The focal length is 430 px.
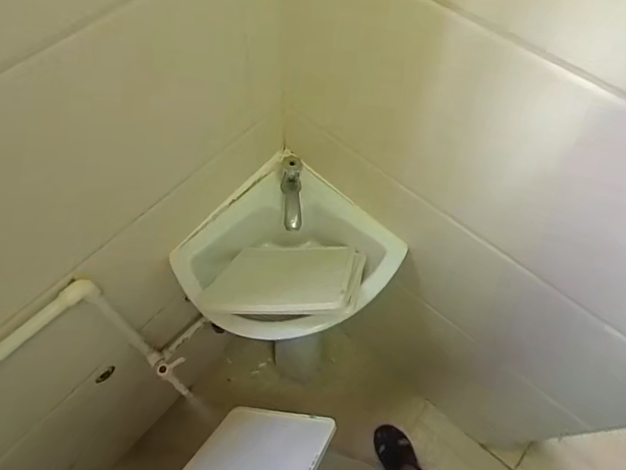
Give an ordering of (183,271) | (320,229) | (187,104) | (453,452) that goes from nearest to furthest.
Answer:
(187,104) < (183,271) < (320,229) < (453,452)

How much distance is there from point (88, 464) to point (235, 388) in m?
0.479

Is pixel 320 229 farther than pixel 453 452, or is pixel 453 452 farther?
pixel 453 452

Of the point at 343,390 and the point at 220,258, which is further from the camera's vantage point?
the point at 343,390

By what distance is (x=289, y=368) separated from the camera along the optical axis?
4.655 ft

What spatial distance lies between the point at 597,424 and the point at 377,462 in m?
0.627

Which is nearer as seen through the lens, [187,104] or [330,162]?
[187,104]

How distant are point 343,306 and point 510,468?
1.016m

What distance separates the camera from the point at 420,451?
1.330 metres

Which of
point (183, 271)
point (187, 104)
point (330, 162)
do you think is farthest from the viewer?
point (330, 162)

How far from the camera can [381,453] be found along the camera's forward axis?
4.204 ft

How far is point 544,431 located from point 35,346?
3.397 feet

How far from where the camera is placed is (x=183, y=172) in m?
0.764

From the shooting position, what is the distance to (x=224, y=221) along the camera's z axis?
2.768 ft

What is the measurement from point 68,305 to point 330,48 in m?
0.573

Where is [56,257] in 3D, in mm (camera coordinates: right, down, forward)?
(-369, 32, 620)

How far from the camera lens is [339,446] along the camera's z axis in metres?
1.316

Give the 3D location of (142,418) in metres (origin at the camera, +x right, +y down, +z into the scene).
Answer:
(-0.465, 0.502, 1.178)

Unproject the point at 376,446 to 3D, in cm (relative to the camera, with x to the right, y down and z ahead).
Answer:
(19.0, 63.3, 129.3)

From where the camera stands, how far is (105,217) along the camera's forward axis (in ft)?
2.212

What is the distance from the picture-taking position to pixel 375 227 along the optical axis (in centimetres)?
85.2

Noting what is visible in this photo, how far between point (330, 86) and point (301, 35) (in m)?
0.116

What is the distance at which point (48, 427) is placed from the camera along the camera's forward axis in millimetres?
803
